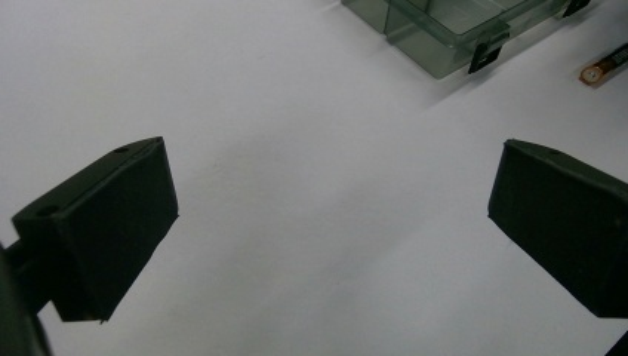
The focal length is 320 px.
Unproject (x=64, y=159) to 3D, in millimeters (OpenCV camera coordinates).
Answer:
(-165, -12, 211)

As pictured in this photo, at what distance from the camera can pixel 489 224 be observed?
0.190 meters

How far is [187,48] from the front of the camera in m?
0.265

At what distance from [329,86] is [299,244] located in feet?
0.408

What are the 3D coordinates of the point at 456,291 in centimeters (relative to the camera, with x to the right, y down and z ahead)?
(7.7, 6.1, 17.2)

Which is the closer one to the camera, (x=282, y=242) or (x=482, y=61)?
(x=282, y=242)

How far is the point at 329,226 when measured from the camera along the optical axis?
0.622 ft

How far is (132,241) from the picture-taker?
0.070 meters

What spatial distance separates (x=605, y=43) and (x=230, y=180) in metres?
0.322

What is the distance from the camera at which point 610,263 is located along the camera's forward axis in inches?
2.43

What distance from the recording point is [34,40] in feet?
0.878

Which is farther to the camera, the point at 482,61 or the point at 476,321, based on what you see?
the point at 482,61

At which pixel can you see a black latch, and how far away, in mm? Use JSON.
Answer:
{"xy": [483, 52], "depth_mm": 228}

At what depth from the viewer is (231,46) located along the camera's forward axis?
26.7cm

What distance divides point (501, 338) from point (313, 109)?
0.178m

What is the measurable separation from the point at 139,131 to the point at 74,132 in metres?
0.045

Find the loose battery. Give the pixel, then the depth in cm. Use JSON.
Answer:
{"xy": [603, 66], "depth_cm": 23.7}

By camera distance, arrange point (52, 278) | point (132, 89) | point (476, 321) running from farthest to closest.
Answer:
point (132, 89) > point (476, 321) > point (52, 278)

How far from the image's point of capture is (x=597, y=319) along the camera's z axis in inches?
6.54
